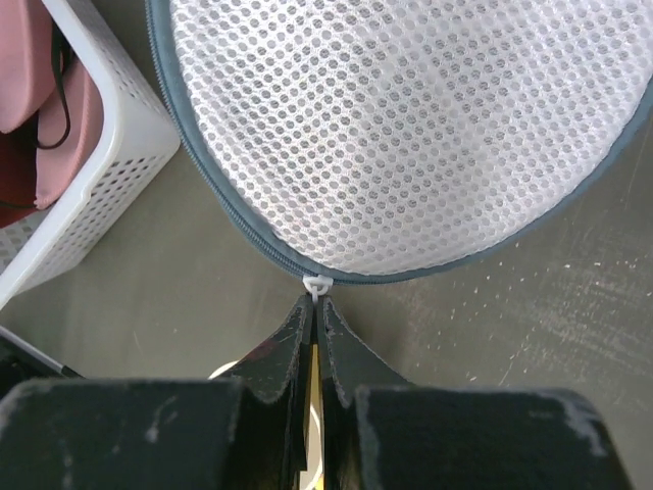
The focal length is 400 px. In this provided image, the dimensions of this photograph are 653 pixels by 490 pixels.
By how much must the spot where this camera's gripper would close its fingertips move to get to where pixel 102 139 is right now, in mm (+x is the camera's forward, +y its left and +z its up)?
(84, 128, 84)

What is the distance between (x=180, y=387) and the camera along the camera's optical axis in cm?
3.3

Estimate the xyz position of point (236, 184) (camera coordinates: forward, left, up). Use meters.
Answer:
(0.137, 0.031, 0.022)

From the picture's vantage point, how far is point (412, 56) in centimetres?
12.1

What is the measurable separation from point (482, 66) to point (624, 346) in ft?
0.690

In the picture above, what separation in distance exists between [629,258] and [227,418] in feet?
0.895

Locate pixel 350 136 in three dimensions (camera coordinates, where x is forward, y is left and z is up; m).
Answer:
(0.128, -0.008, 0.036)

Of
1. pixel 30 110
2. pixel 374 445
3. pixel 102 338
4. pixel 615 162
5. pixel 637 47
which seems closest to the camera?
pixel 374 445

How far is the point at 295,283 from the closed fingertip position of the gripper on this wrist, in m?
0.167

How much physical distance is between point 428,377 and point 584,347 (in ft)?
0.328

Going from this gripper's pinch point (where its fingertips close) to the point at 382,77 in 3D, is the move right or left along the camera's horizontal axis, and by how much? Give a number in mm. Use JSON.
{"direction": "right", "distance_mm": 21}

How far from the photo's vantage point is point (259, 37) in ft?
0.414

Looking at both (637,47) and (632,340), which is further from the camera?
(632,340)

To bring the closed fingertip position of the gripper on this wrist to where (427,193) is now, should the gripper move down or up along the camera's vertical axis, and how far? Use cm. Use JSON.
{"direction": "up", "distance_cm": 3.8}

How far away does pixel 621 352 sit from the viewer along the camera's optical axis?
0.780ft

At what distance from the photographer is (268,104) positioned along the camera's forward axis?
0.130m

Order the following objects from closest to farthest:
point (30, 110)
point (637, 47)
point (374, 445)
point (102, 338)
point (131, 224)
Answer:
1. point (374, 445)
2. point (637, 47)
3. point (30, 110)
4. point (131, 224)
5. point (102, 338)

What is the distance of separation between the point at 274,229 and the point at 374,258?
0.116 ft

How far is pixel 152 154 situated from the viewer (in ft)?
0.997

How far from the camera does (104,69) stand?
0.228 meters

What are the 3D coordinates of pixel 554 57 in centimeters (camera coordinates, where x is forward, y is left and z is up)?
(11.8, -6.8, 5.7)

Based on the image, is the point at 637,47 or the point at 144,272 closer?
the point at 637,47

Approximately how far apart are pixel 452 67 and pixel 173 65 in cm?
8.8

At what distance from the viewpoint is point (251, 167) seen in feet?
0.443

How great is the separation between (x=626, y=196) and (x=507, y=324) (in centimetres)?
10.2

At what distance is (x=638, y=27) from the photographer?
116 millimetres

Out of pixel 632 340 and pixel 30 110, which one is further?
pixel 30 110
